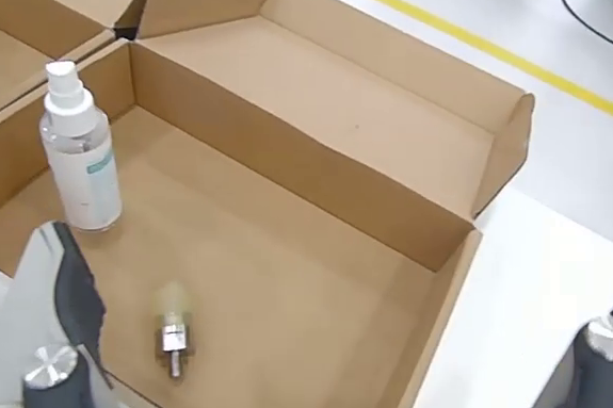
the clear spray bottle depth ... 12 inches
